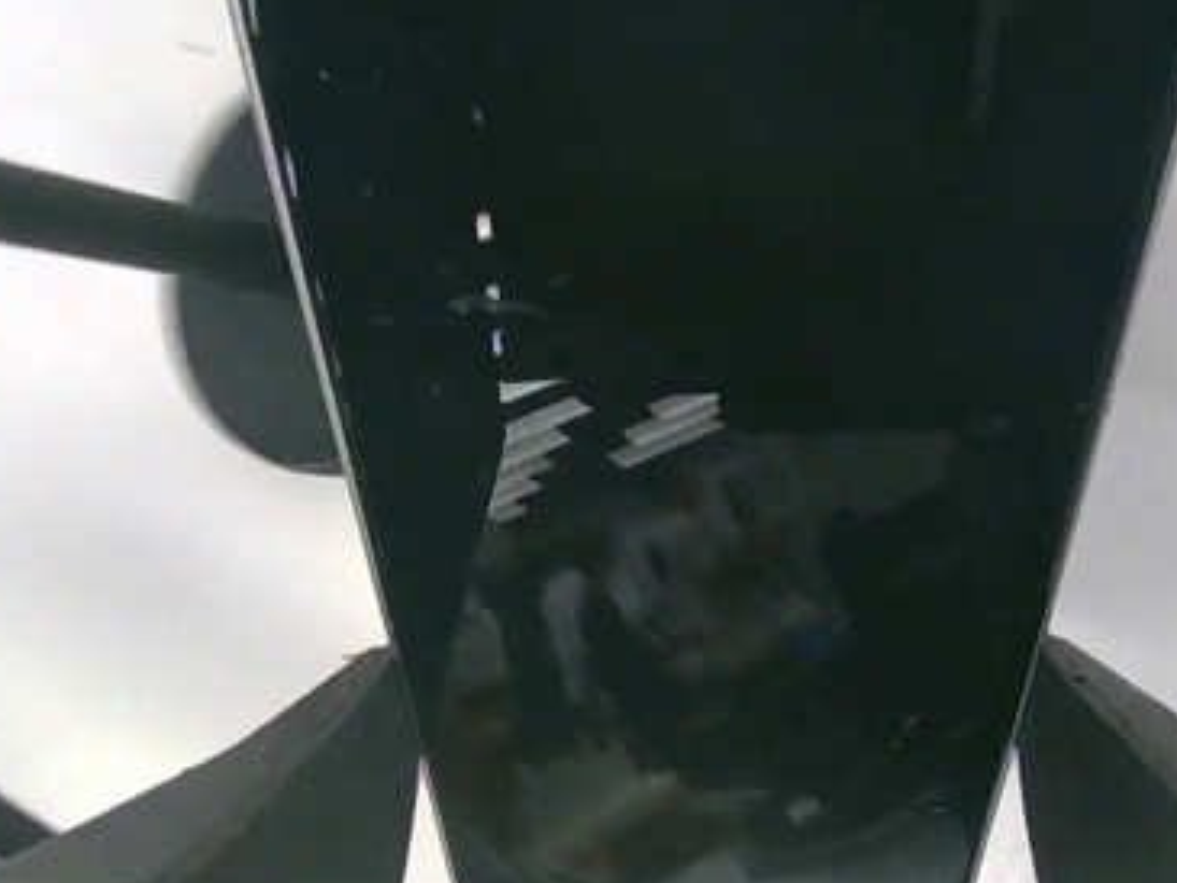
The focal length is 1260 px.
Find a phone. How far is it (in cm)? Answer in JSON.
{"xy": [717, 136], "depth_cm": 9.7}
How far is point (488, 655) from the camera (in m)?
0.138
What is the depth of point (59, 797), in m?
0.415
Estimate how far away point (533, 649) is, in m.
0.137
